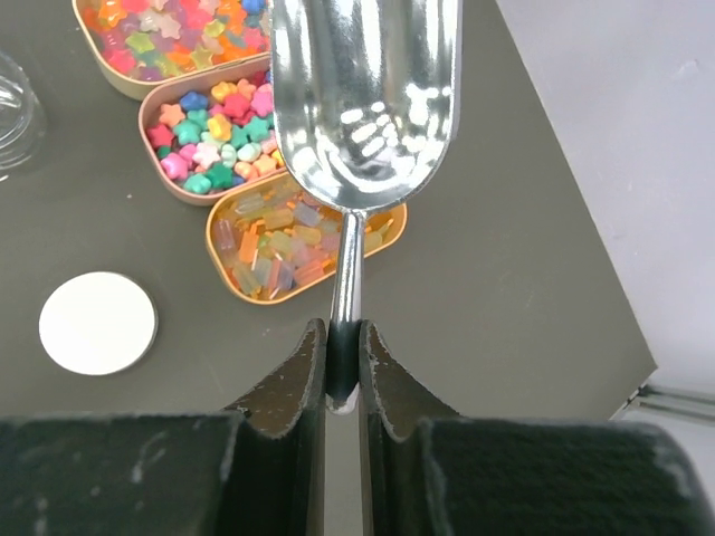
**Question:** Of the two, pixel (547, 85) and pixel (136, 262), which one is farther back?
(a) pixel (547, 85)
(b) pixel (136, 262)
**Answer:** (a)

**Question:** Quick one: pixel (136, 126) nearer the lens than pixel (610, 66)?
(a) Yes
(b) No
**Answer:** (a)

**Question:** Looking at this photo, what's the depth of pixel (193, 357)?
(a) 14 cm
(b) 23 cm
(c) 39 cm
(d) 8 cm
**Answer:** (c)

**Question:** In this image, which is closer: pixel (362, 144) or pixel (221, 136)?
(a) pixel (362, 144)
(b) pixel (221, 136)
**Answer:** (a)

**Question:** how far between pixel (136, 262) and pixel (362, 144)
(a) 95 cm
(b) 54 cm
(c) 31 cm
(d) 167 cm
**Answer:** (c)

